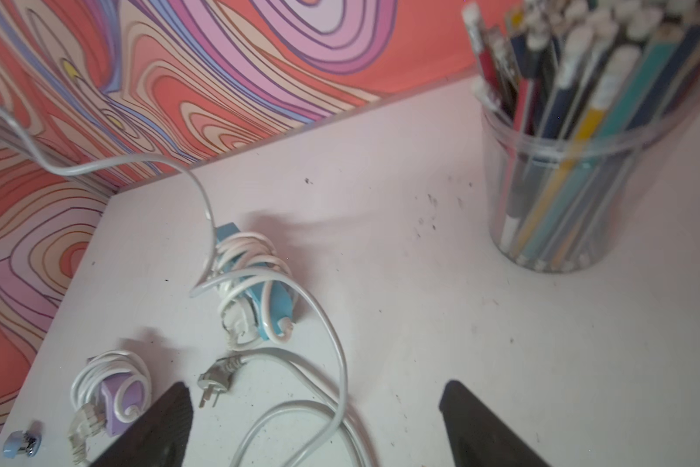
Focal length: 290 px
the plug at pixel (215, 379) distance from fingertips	276 millimetres
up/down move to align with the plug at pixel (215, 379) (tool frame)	Down by 195 millimetres
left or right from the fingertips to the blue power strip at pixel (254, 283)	Left
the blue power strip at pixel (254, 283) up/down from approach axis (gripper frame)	Down by 87 millimetres
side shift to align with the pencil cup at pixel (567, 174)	Right by 129 millimetres
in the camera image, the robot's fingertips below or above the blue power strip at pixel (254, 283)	Below
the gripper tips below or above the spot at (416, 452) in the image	Above
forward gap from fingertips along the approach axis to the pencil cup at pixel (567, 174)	85 millimetres
